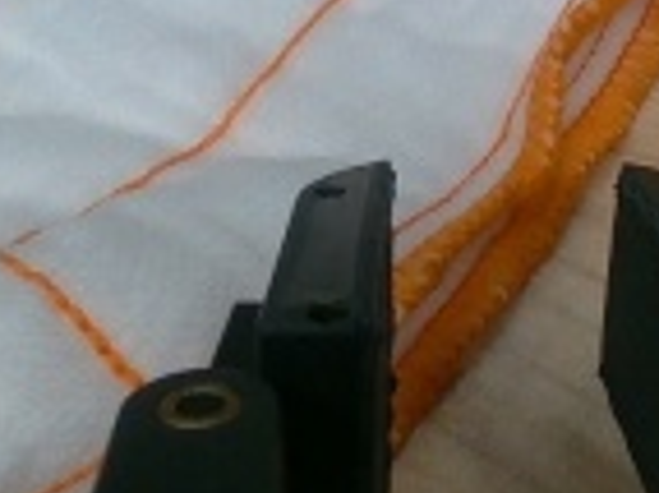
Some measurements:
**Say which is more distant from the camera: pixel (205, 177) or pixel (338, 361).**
pixel (205, 177)

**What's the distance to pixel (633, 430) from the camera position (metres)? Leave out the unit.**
0.089

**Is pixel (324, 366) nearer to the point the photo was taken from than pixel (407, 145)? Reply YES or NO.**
YES.

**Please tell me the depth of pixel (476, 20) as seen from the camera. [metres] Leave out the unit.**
0.148

